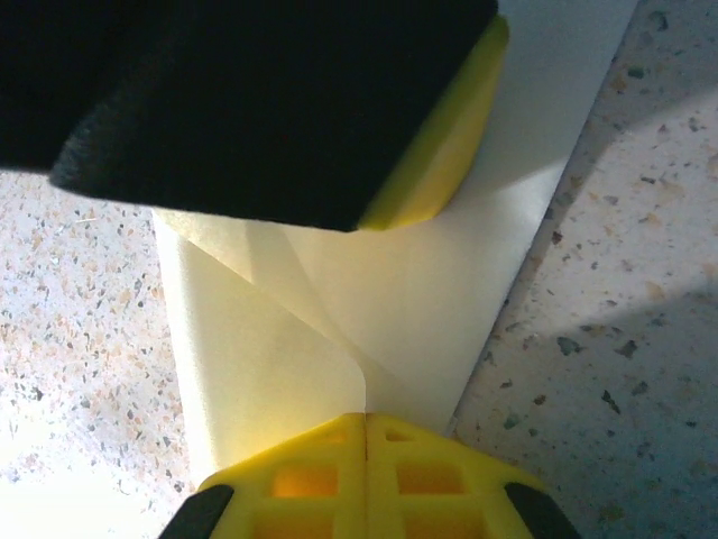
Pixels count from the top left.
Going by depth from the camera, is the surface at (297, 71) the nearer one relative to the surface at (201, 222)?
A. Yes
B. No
A. Yes
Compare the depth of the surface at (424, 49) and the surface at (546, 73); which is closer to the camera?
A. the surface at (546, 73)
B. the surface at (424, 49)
B. the surface at (424, 49)
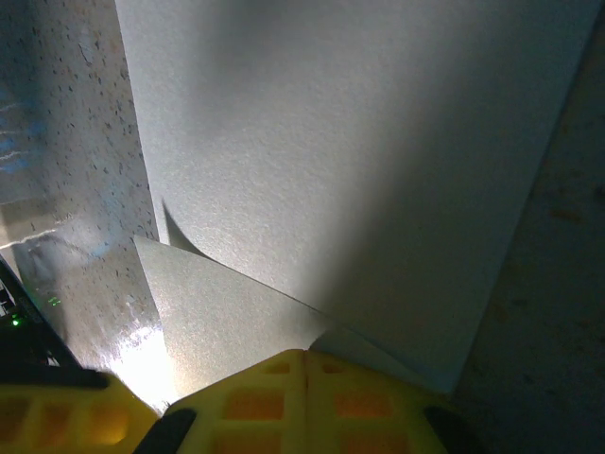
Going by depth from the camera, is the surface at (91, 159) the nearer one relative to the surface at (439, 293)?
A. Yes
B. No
B. No
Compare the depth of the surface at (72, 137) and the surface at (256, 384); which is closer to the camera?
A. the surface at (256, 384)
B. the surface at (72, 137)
A. the surface at (256, 384)
